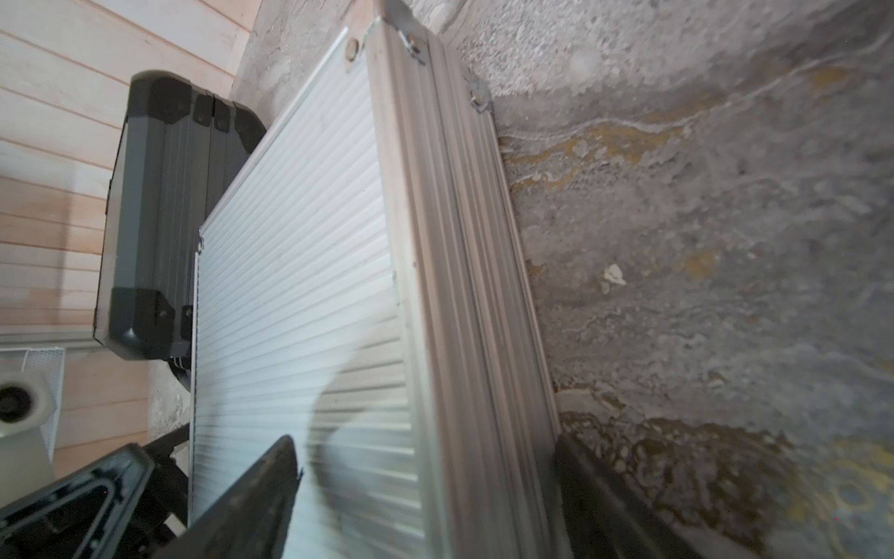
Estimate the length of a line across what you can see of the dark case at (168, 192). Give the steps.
Real span ≈ 20.5 cm
Endpoints: (114, 352), (204, 90)
Span in the image = √((204 − 114)² + (352 − 90)²) = 277 px
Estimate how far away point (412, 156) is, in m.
0.082
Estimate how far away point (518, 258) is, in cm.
11.6
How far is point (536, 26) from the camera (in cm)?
12.9
